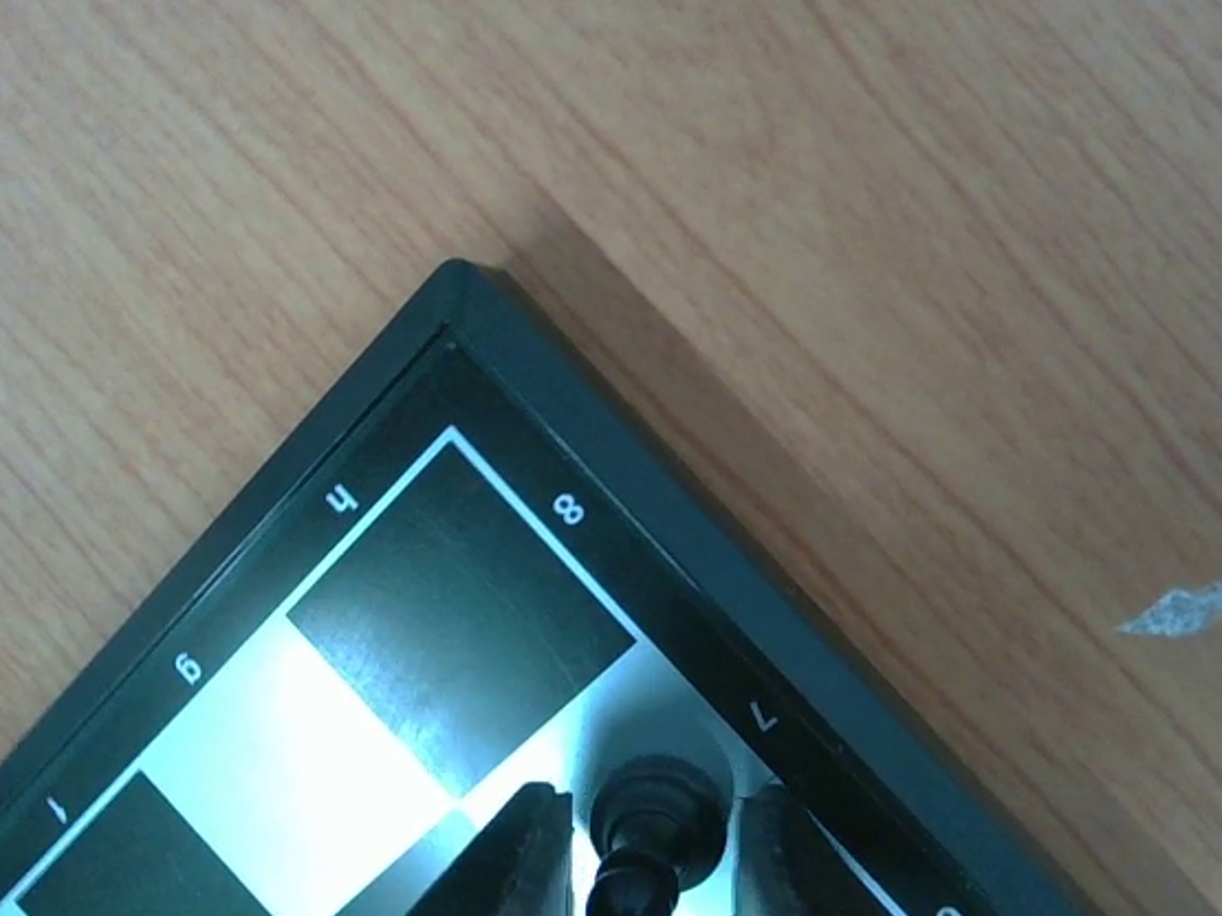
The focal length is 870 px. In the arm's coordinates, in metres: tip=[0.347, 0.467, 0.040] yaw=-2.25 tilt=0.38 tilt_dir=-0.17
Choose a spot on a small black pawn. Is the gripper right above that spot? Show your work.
Small black pawn: at (659, 813)
Where the gripper would land: (662, 832)
Offset right in the image: about -0.001 m
Offset up in the image: about 0.003 m
Image right, in the arm's axes = (cos(yaw), sin(yaw)) = (cos(-2.25), sin(-2.25)) = (-0.628, -0.778)
Image up, in the arm's axes = (-sin(yaw), cos(yaw)) = (0.778, -0.628)
Move = offset right * image right + offset up * image up = -0.001 * (-0.628, -0.778) + 0.003 * (0.778, -0.628) = (0.003, -0.001) m
Target = tip + move = (0.347, 0.467) + (0.003, -0.001) = (0.350, 0.466) m
Length of the move = sqrt(0.003^2 + (-0.001)^2) = 0.003 m
Lined up (within 0.02 m)? 0.003 < 0.02, so yes
